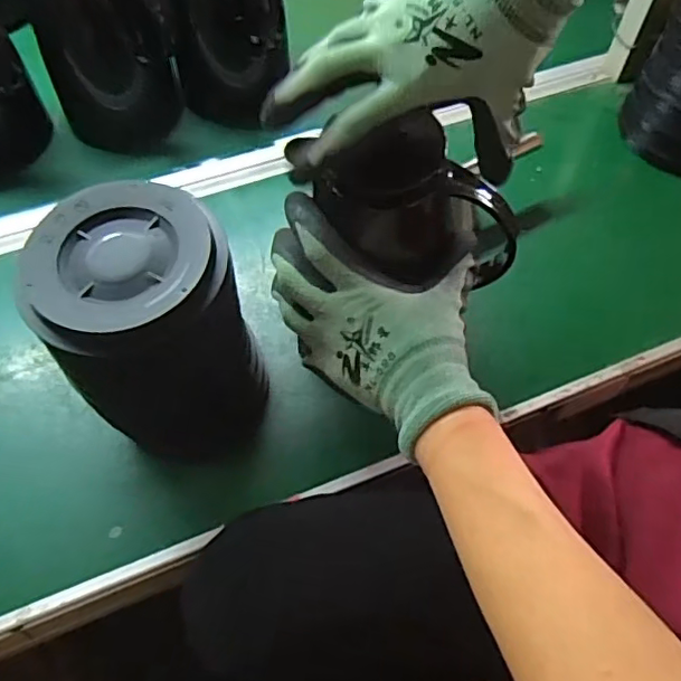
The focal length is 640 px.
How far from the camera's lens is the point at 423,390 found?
0.378 metres

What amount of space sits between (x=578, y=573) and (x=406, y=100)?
0.245 meters

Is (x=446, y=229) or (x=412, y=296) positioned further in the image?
(x=446, y=229)

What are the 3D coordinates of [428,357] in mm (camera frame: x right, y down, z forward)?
(53, 9, 386)

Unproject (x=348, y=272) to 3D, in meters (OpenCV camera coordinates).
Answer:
(0.005, -0.044, 0.408)

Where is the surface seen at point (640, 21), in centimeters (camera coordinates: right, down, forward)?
(33.5, -35.6, 69.3)

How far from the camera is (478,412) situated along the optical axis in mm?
364

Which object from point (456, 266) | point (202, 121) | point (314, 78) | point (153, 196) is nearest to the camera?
point (314, 78)

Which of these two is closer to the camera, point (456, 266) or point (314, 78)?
point (314, 78)

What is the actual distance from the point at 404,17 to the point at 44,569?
43.9 cm

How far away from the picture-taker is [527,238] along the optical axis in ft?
2.107

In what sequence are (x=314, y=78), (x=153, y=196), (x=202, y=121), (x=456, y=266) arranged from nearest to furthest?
1. (x=314, y=78)
2. (x=153, y=196)
3. (x=456, y=266)
4. (x=202, y=121)

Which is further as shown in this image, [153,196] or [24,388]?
[24,388]

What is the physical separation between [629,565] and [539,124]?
19.58 inches

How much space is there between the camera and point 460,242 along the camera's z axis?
0.450 m

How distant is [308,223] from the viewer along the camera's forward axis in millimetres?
411

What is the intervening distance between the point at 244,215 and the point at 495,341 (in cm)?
27.8

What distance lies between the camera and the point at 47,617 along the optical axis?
46.8 cm

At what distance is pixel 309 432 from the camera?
532mm

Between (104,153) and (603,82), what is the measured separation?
0.594m

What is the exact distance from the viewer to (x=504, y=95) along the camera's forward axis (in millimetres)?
338

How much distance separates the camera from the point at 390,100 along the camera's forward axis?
330 millimetres

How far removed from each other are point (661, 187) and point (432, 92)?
46.7 cm
